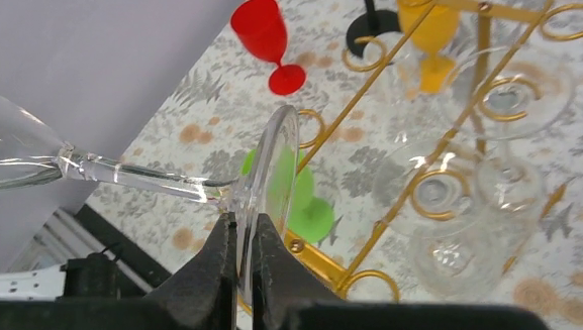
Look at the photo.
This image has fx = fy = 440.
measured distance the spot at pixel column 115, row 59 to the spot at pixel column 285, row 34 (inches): 14
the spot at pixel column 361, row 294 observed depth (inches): 23
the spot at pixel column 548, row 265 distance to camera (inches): 22
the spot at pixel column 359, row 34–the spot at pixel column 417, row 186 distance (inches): 23
